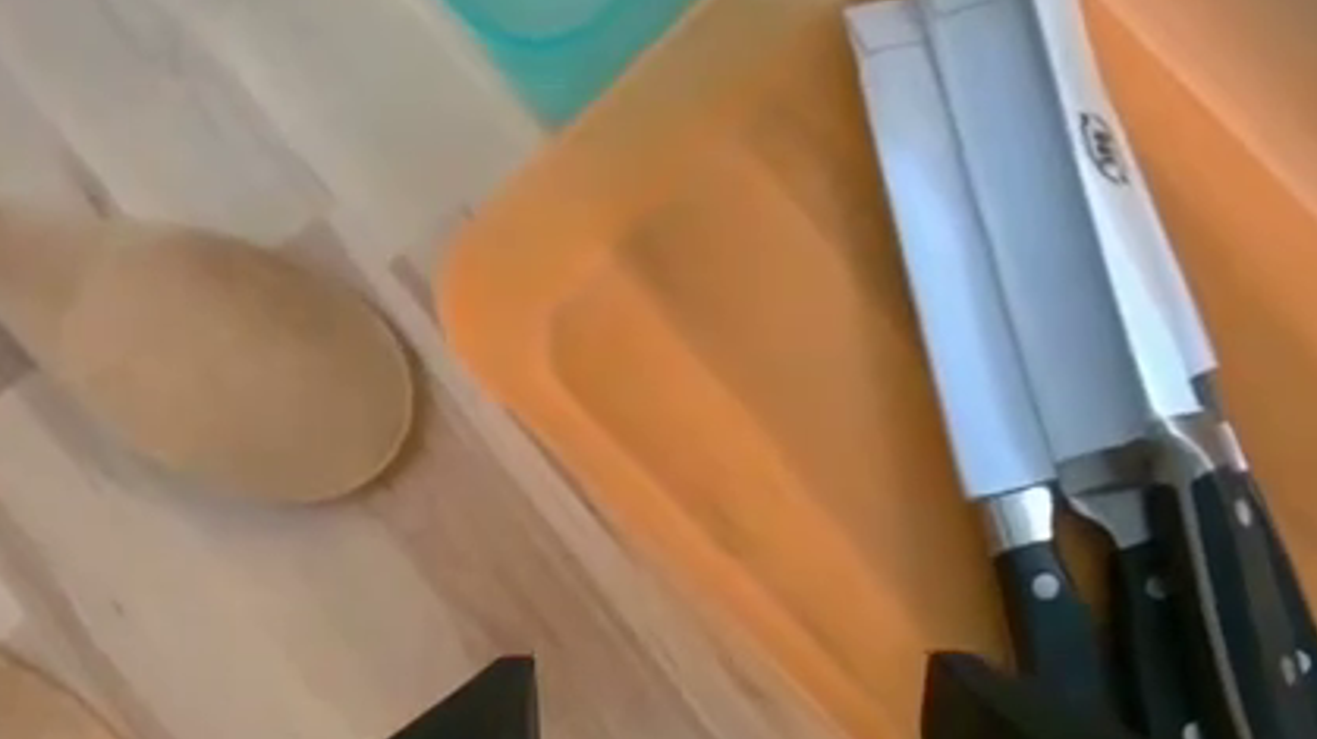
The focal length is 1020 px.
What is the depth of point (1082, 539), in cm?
24.9
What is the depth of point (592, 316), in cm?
26.0
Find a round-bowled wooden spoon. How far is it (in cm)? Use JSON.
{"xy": [215, 347], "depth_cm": 25.7}
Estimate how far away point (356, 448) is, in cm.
25.5
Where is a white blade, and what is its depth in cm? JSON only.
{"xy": [1151, 294], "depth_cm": 23.7}
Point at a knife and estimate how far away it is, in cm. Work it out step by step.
Position in the image: (957, 290)
Endpoints: (933, 378), (1018, 352)
Apparent size = sqrt((1018 - 933)^2 + (378 - 352)^2) = 89 px
Actual size ≈ 2.1 cm
Distance from the camera = focal length * actual size / apparent size = 1020 * 2.1 / 89 = 24.1 cm
